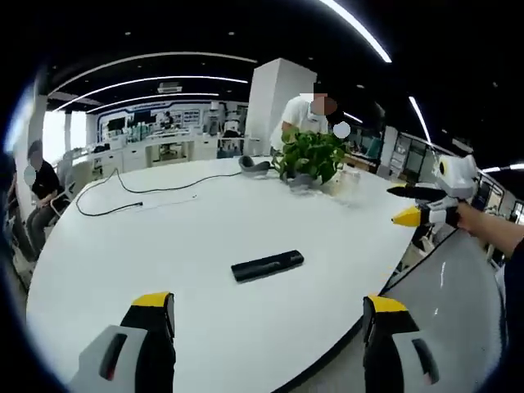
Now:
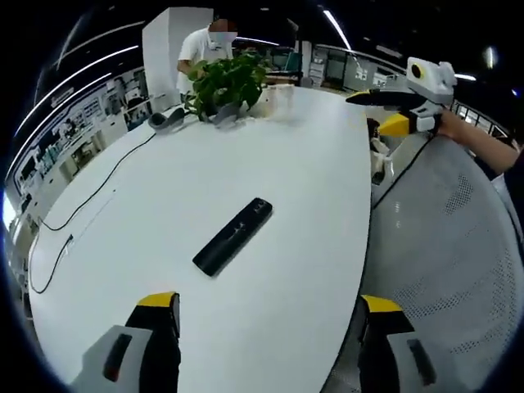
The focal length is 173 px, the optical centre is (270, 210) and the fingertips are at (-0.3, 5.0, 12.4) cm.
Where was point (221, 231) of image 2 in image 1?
[261, 259]
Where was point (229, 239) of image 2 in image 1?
[263, 266]
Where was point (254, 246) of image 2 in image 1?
[280, 278]
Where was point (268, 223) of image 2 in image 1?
[296, 268]
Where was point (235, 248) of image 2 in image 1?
[265, 273]
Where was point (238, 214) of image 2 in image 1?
[277, 255]
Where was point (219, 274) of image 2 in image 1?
[245, 283]
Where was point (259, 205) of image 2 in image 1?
[295, 255]
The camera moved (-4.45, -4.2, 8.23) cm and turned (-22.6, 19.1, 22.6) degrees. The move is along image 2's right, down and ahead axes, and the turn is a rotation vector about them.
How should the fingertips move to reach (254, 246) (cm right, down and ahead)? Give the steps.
Match in image 1: (280, 278)
Lens distortion: too large to triangulate
Depth by eye ≈ 25.2 cm
Right of the camera ≈ -2.5 cm
Down from the camera ≈ 5.4 cm
From the fingertips = (right, down, depth) − fingertips = (-2.5, 5.4, 25.2) − (-0.3, 5.0, 12.4) = (-2.2, 0.4, 12.8) cm
Is that point where the fingertips would close? no
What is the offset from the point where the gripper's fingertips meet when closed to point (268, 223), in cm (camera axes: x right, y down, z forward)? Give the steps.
Match in image 1: (296, 268)
Lens distortion: too large to triangulate
Depth by eye ≈ 28.0 cm
Right of the camera ≈ -0.5 cm
Down from the camera ≈ 2.0 cm
From the fingertips = (right, down, depth) − fingertips = (-0.5, 2.0, 28.0) − (-0.3, 5.0, 12.4) = (-0.2, -3.0, 15.6) cm
Is that point where the fingertips would close? no
